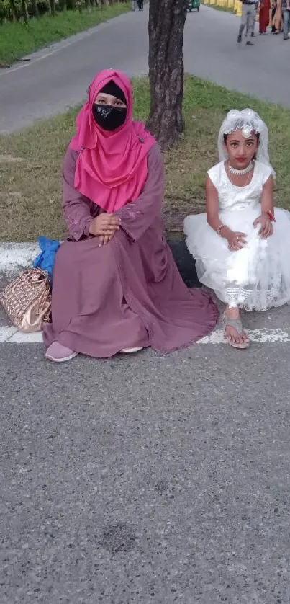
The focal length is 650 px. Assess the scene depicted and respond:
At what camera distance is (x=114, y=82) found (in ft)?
11.1

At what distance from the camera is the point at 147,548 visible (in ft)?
6.95

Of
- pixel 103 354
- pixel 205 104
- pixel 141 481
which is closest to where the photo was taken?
pixel 141 481

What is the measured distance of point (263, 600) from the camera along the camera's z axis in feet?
6.35

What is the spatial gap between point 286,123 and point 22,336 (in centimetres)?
491

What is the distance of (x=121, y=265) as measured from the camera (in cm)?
338

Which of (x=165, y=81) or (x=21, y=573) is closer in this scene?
(x=21, y=573)

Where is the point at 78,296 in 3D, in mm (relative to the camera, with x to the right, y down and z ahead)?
(-345, -28, 3406)

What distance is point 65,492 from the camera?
7.77 ft

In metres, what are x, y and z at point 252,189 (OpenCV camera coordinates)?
(0.61, -0.64, 3.73)

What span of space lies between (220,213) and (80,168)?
0.86 metres

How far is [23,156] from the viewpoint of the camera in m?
6.36

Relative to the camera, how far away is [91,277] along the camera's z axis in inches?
133

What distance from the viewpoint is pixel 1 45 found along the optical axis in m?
16.1

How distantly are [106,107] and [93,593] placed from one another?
2.37 m

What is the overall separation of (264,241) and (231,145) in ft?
1.87

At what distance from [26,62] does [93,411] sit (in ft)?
44.2

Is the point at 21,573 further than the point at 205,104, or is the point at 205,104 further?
the point at 205,104

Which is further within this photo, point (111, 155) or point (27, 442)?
point (111, 155)

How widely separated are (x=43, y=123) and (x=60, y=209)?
3041 millimetres

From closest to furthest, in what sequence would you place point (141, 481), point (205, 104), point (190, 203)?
point (141, 481)
point (190, 203)
point (205, 104)

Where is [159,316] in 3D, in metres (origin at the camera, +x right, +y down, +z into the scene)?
(0.08, 0.08, 3.52)

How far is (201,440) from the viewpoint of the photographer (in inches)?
104
